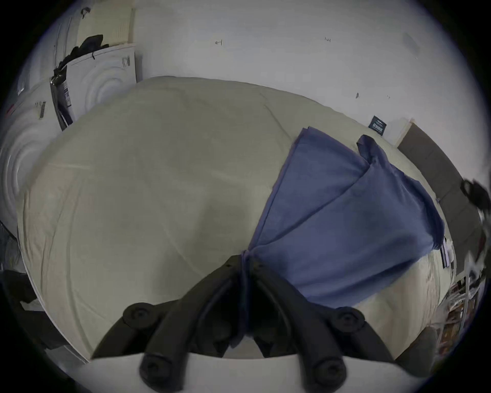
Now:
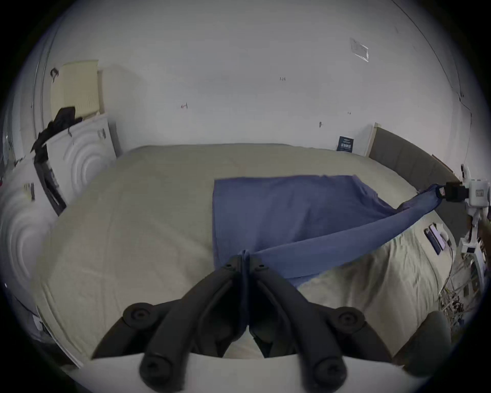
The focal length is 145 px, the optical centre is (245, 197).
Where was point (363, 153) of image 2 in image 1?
[392, 142]
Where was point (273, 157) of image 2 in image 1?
[301, 103]
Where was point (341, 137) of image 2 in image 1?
[374, 117]
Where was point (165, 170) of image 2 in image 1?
[185, 87]
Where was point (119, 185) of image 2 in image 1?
[134, 95]
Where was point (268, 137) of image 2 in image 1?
[300, 90]
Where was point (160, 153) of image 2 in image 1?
[184, 80]
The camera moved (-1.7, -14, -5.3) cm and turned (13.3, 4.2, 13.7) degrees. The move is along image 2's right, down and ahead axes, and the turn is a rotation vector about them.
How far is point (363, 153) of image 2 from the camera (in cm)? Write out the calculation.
Match in image 1: (392, 142)
Lens distortion: too large to triangulate
Depth by eye ~ 105.3 cm
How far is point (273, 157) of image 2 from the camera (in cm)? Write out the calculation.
Match in image 1: (301, 103)
Lens distortion: too large to triangulate
Depth by eye ~ 69.7 cm
